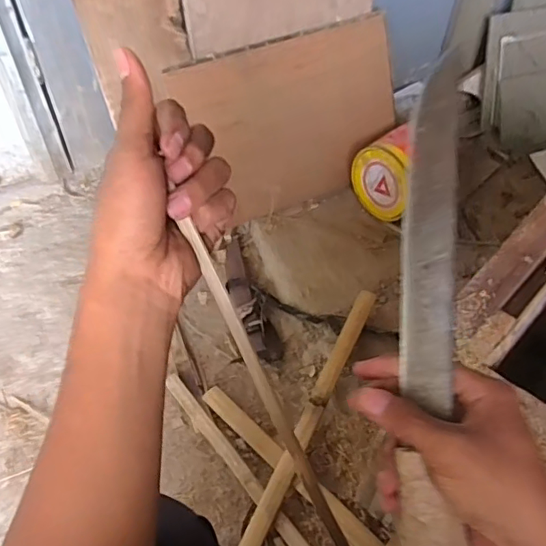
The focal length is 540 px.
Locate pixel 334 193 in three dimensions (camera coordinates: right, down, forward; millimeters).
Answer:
(132, -147, 1219)

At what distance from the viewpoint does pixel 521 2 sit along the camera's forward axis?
4.272ft

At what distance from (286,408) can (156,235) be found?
68.4 centimetres

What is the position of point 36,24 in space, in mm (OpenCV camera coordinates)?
(-429, -421, 1107)

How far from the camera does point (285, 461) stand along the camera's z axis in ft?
2.75

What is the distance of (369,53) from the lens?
4.000ft

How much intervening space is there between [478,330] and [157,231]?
13.14 inches

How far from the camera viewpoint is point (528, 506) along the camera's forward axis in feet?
0.87

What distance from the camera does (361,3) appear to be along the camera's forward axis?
3.956ft

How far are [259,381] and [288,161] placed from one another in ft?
2.84

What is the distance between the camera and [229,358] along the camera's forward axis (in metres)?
1.00

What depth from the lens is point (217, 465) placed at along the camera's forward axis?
856 mm

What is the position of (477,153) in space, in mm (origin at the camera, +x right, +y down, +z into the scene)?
(485, -254, 1382)

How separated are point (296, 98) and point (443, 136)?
853 mm

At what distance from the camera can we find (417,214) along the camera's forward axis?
1.151 feet

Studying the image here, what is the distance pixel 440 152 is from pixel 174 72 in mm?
831

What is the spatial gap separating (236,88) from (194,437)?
0.65m

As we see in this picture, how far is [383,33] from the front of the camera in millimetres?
1216
